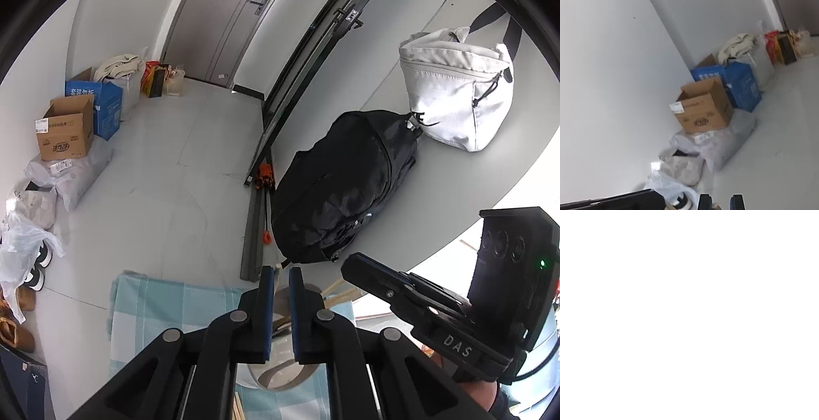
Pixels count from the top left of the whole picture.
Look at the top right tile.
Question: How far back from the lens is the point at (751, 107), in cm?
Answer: approximately 134.6 cm

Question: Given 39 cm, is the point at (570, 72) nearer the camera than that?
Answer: no

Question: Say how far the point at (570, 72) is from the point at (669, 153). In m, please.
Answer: approximately 0.687 m

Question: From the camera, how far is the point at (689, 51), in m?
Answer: approximately 1.404 m

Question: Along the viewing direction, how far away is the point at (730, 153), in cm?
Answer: approximately 108.6 cm

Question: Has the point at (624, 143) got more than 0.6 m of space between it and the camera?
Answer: yes

